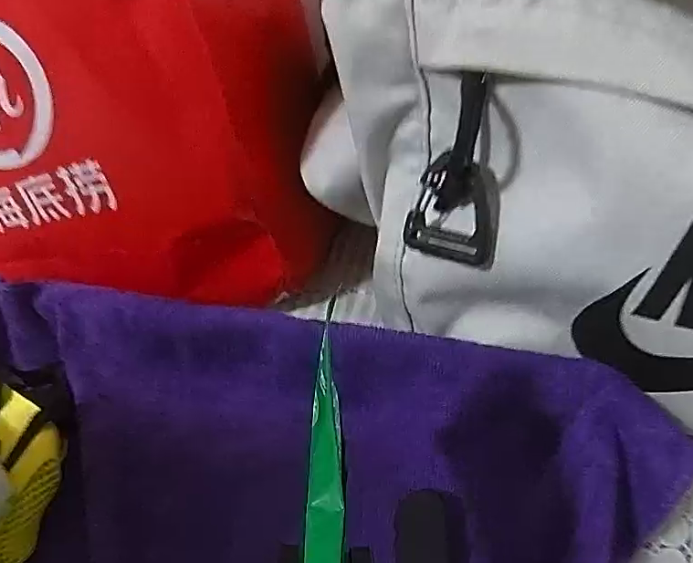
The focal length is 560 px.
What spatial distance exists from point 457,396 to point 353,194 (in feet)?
0.309

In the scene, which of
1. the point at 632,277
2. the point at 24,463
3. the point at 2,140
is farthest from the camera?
the point at 2,140

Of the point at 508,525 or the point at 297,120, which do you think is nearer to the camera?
the point at 508,525

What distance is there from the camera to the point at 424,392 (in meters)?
0.205

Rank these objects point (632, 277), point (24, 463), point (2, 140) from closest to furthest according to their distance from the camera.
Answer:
point (632, 277)
point (24, 463)
point (2, 140)

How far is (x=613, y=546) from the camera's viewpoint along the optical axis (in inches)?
5.44

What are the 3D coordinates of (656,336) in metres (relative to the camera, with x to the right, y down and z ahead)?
(0.101, 0.013, 0.163)

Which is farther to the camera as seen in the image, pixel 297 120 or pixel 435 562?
pixel 297 120

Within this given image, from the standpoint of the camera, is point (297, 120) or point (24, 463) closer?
point (24, 463)

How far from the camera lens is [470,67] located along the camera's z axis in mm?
170

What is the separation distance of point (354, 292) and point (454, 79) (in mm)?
142

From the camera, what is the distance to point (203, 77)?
0.207 m

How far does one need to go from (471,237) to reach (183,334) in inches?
5.22

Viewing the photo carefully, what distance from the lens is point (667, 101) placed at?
143mm

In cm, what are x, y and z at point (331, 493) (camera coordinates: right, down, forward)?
(-0.3, 4.0, 10.0)

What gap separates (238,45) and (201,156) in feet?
0.165

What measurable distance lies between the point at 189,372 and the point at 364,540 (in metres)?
0.113

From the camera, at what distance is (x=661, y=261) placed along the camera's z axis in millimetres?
154

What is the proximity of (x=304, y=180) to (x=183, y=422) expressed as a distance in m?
0.119

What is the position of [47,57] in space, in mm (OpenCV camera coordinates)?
(-121, -102, 200)

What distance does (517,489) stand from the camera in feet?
0.579

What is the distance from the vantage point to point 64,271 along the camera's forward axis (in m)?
0.287

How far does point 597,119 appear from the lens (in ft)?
0.502
